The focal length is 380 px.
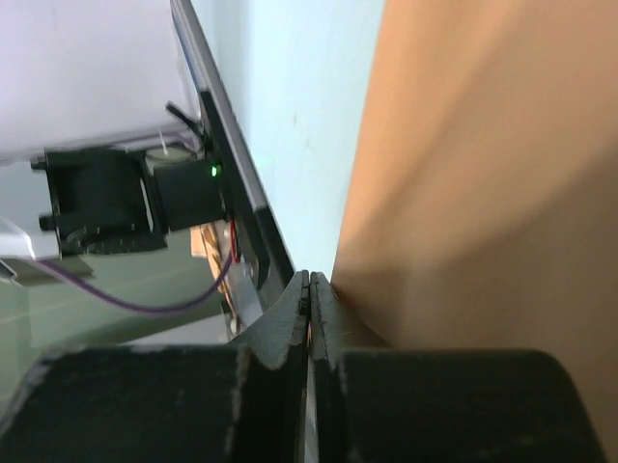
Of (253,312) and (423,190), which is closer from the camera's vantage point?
(423,190)

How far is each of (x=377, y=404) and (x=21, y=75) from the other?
0.649m

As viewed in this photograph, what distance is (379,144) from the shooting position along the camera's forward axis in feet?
0.358

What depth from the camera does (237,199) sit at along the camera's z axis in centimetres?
31.9

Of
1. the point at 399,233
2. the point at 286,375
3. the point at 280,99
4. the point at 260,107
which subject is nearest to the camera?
the point at 286,375

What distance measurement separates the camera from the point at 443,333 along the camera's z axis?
0.105 metres

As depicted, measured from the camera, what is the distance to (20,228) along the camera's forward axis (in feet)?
0.844

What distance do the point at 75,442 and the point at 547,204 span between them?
7.4cm

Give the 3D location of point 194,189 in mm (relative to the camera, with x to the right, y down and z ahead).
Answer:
(-104, -39, 331)

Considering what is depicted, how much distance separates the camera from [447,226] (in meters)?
0.092

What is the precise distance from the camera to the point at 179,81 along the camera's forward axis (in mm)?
591

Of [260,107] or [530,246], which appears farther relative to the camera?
[260,107]

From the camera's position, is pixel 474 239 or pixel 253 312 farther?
pixel 253 312

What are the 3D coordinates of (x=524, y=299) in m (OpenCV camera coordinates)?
(0.043, 0.013, 0.077)

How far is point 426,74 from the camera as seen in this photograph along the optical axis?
8.5 cm

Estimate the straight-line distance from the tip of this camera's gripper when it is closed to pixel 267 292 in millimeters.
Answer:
180

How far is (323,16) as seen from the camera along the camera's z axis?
0.121 metres

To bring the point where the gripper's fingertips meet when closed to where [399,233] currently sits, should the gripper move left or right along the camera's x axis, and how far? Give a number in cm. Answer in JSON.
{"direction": "right", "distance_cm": 2.7}

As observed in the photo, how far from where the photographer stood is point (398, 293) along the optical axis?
4.76 inches

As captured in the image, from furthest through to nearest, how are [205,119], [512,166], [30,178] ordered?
[205,119] > [30,178] > [512,166]

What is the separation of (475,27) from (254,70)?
0.169m

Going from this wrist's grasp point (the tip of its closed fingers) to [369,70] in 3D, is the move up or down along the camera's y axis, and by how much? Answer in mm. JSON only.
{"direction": "up", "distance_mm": 62}

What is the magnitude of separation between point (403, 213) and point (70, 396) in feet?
0.299

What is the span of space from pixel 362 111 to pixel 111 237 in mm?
257

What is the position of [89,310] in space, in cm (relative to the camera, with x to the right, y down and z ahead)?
(-97.2, 32.9, 162.3)

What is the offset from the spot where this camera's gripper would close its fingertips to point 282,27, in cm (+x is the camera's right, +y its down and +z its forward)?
(-1.2, -10.4, 0.9)

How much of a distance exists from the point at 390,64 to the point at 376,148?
0.078 feet
